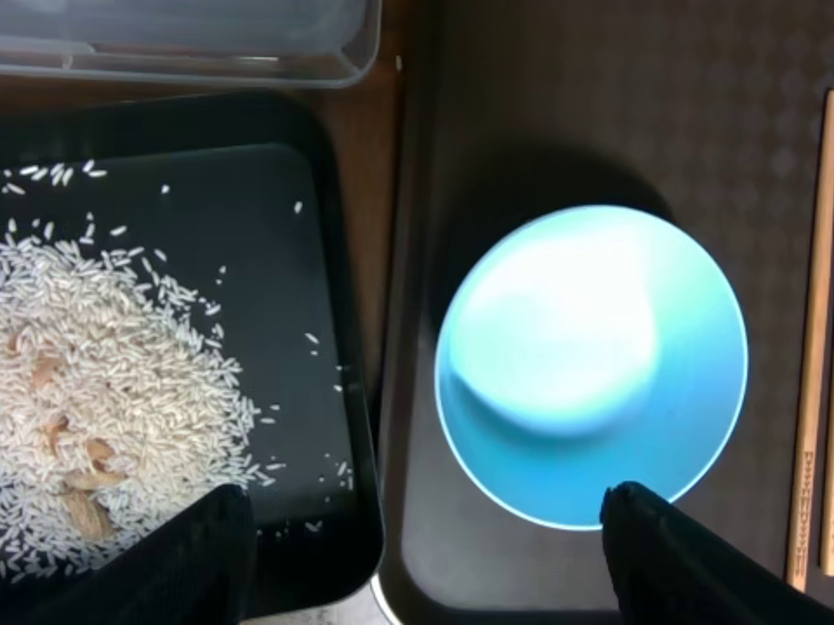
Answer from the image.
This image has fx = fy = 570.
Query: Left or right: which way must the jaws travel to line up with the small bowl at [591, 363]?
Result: right
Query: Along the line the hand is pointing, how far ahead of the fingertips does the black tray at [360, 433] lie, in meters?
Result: 0.127m
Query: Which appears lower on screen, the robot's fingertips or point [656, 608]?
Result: point [656, 608]
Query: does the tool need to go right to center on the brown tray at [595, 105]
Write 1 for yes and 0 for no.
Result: 1
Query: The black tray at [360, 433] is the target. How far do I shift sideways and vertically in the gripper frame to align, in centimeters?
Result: left: 2.7cm, down: 8.2cm
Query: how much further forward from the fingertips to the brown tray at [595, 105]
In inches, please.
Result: 7.6in
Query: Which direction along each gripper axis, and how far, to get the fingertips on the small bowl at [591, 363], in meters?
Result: right: 0.076m, down: 0.060m, forward: 0.149m
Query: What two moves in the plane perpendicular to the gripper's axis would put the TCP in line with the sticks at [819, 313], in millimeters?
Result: right: 193mm, down: 47mm
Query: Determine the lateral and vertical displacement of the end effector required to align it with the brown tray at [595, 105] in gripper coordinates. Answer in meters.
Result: right: 0.076m, up: 0.046m
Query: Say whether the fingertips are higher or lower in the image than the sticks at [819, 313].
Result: lower
